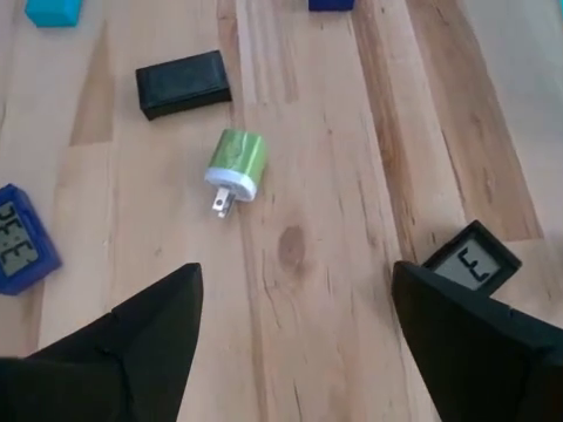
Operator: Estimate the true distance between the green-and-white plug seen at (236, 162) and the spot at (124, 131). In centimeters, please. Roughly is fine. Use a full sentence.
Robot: The real-world distance between the green-and-white plug seen at (236, 162) and the spot at (124, 131) is approximately 10 cm.
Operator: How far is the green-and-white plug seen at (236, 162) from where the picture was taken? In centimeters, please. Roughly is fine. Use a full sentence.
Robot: Along the camera's viewing axis, the green-and-white plug seen at (236, 162) is 22 cm out.
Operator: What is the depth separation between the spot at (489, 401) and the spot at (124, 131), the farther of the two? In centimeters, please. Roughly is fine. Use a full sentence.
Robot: The front-to-back separation from the spot at (489, 401) back to the spot at (124, 131) is 20 cm.
